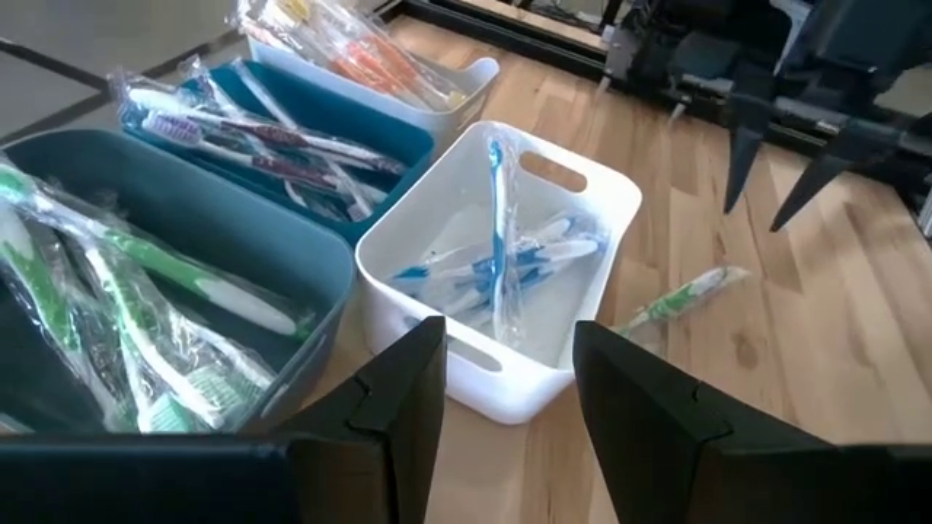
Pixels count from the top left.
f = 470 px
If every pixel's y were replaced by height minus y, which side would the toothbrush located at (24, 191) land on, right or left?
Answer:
left
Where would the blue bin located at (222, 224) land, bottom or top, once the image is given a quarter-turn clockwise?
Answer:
top
